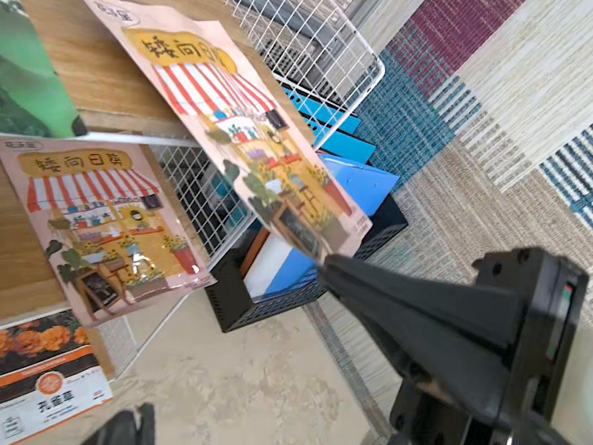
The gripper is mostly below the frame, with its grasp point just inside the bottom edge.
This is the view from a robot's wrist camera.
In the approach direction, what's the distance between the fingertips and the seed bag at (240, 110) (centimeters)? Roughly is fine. 16 cm.
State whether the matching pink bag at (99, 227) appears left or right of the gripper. Left.
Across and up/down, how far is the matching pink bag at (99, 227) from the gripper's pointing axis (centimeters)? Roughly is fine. 19 cm left / 6 cm down.
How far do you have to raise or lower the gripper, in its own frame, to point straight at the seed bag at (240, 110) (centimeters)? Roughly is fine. 4 cm up.
